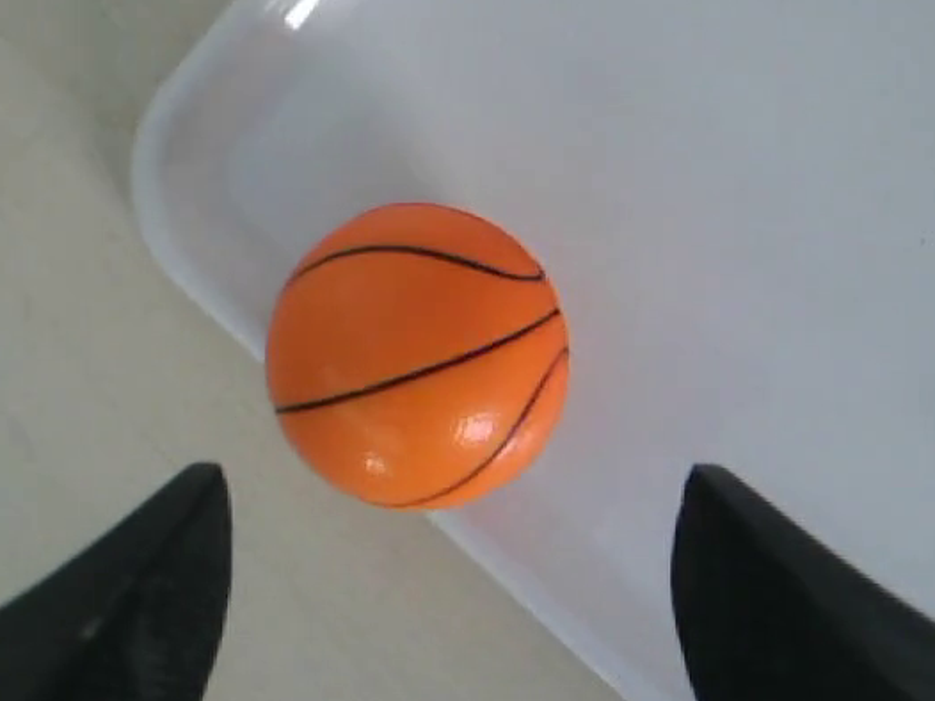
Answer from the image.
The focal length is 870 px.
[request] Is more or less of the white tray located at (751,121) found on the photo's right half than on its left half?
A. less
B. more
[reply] B
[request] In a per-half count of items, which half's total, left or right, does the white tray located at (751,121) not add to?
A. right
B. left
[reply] B
